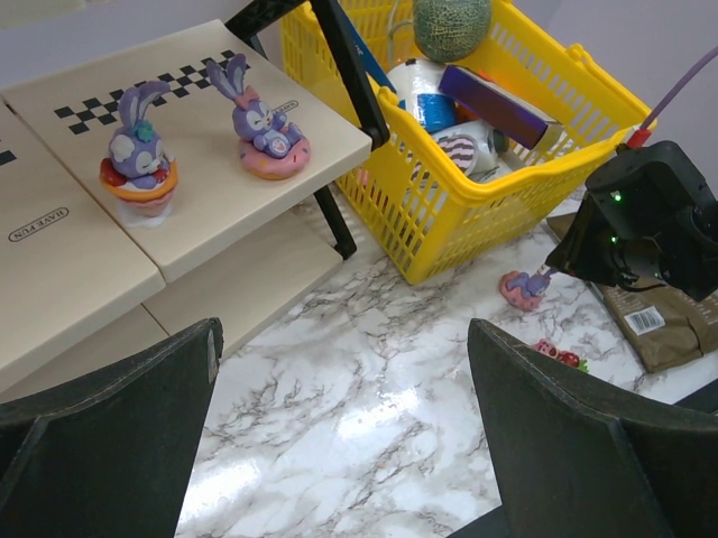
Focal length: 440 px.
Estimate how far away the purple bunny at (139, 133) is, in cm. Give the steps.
True size ≈ 6.6 cm
Edges: (139, 86), (139, 187)
Size in the image = 187 - 86 = 101 px
Distance = focal length × true size / size in the image = 440 × 6.6 / 101 = 28.8 cm
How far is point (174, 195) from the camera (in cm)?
35.0
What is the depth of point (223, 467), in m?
0.460
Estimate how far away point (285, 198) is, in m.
0.375
